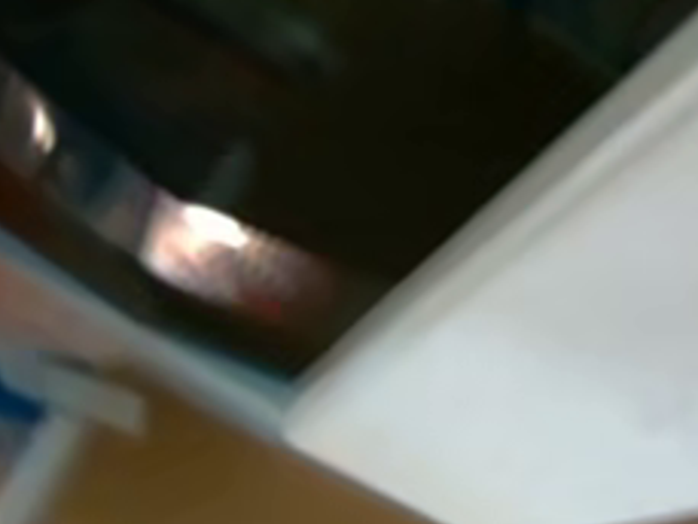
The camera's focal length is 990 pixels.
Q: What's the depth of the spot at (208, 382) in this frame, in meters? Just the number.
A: 1.402
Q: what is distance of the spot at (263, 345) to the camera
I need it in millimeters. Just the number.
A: 1301
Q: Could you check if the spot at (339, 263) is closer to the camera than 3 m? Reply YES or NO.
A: YES.
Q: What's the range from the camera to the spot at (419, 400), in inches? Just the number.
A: 41.6
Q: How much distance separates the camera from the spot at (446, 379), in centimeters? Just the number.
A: 97.9
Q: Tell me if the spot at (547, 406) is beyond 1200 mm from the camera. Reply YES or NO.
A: NO.
